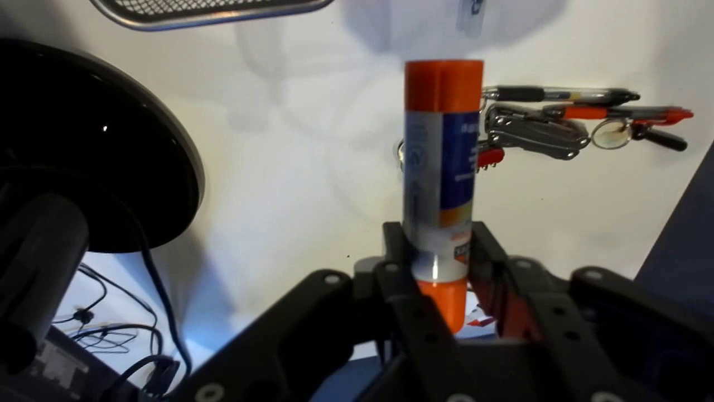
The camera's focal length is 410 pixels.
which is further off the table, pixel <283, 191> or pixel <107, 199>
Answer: Pixel <107, 199>
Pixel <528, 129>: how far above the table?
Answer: Roughly 1.7 cm
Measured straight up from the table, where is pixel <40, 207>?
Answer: Roughly 7.0 cm
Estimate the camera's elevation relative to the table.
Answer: Roughly 28.0 cm
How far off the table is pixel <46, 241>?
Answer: Roughly 9.2 cm
